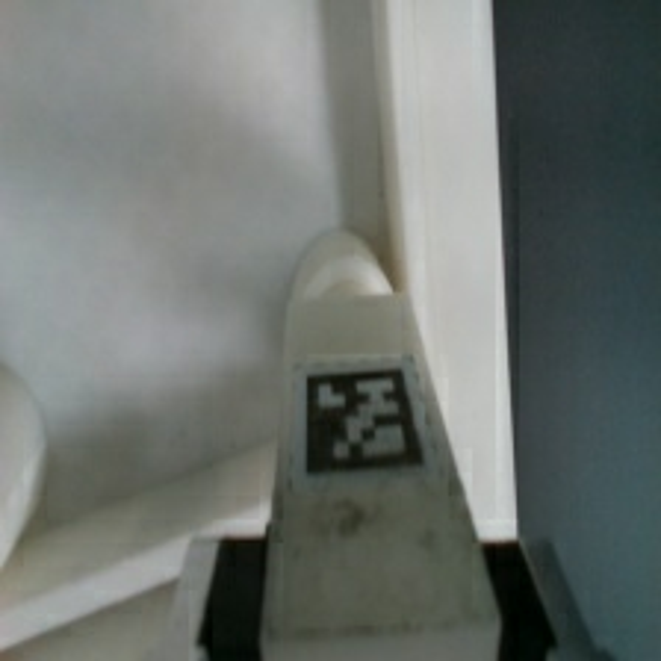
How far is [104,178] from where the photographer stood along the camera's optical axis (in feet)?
0.458

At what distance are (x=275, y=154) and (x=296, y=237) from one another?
0.051 ft

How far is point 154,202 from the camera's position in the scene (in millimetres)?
142

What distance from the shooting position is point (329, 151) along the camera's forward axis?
144 millimetres

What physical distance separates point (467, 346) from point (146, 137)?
0.329 feet

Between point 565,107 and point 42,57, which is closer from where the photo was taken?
point 42,57

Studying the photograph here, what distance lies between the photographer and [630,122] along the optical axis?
15.7 centimetres

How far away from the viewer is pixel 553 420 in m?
0.171

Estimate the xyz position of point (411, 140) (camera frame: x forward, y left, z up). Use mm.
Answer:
(122, -20, 27)

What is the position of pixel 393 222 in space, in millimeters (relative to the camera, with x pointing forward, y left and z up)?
(138, -17, 17)

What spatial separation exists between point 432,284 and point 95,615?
0.363 feet

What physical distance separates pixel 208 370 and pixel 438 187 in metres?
0.079

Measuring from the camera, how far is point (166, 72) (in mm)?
137

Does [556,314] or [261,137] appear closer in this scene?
[261,137]

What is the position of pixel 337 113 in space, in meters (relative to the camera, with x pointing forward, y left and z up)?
(0.143, -0.001, 0.037)

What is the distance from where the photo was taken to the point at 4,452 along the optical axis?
13.1cm

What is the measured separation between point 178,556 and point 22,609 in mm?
45

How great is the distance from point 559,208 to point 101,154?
0.147m

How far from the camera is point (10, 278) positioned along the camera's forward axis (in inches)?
5.55

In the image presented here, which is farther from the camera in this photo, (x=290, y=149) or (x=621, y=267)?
(x=621, y=267)

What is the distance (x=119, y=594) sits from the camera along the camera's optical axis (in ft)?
0.428
